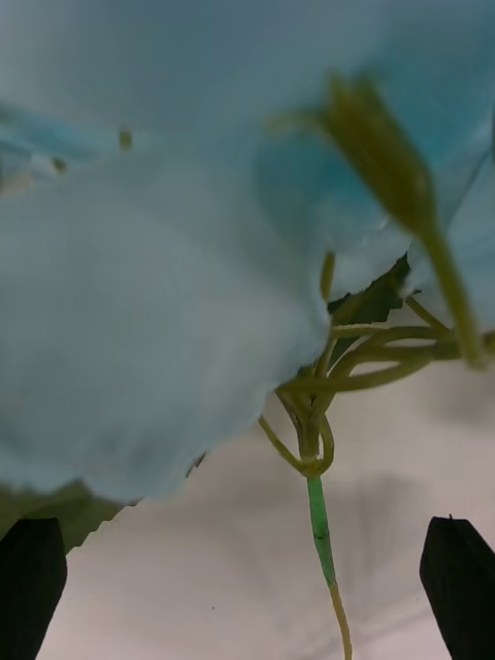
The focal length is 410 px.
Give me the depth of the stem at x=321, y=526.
5.5 in
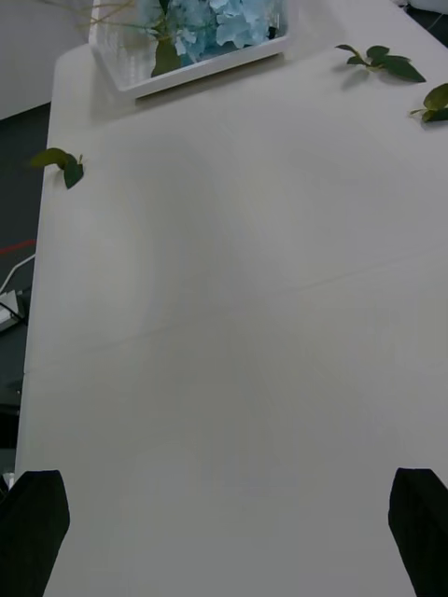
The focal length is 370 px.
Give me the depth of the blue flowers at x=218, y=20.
25.5 in
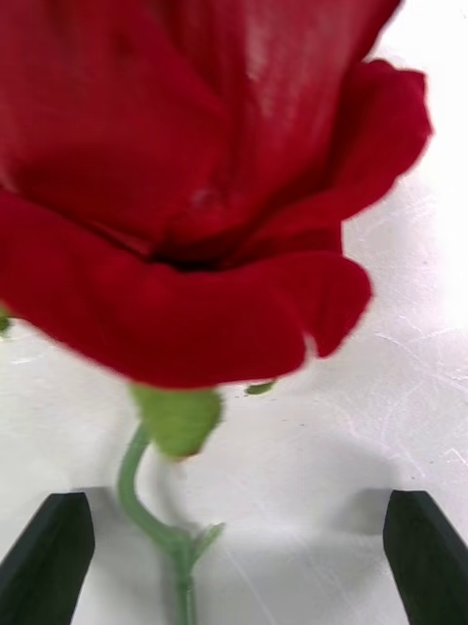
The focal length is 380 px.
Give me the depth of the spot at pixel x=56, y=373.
4.0 in
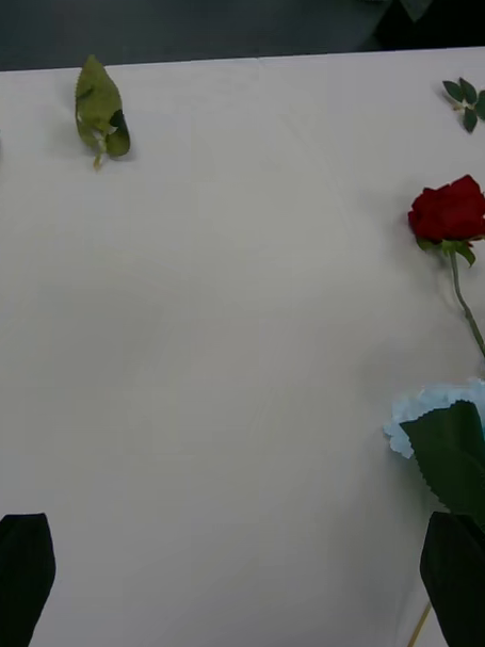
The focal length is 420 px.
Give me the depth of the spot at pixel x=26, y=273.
12.4 in
